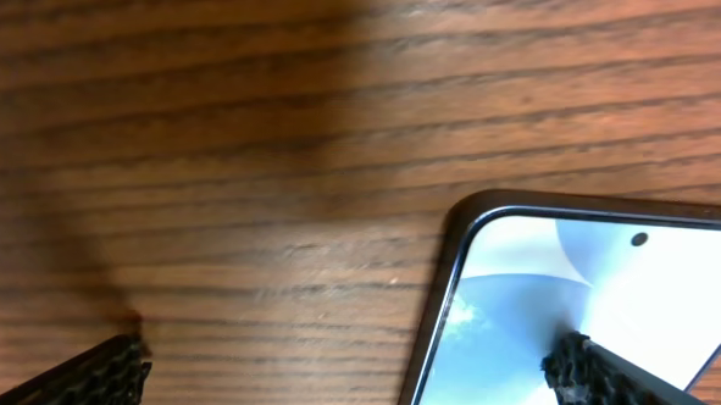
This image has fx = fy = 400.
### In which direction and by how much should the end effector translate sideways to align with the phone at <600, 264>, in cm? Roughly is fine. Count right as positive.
+6

